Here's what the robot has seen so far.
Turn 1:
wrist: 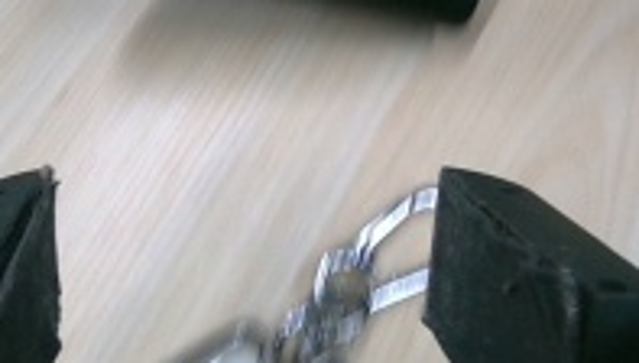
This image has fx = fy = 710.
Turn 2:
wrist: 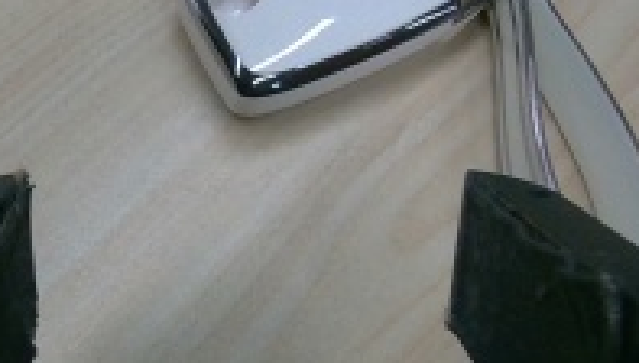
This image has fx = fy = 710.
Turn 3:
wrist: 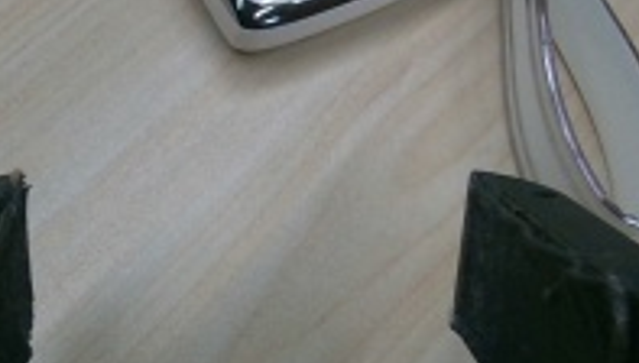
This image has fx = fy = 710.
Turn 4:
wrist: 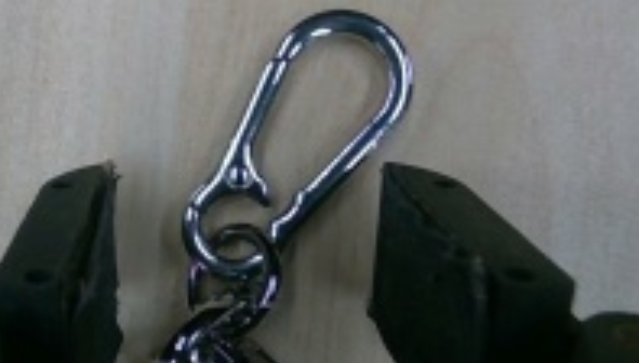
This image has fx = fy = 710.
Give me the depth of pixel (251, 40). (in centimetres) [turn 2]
The depth of pixel (251, 40) is 14.5 centimetres.

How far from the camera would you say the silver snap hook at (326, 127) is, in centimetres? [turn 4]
From where the picture was taken, the silver snap hook at (326, 127) is about 11.5 centimetres away.

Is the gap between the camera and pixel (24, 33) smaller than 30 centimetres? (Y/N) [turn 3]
Y

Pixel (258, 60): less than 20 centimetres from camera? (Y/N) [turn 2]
Y

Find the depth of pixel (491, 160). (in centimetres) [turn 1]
Seen from the camera, pixel (491, 160) lies at a depth of 19.7 centimetres.

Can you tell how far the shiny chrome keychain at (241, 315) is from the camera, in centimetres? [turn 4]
From the lens, the shiny chrome keychain at (241, 315) is about 10.1 centimetres away.

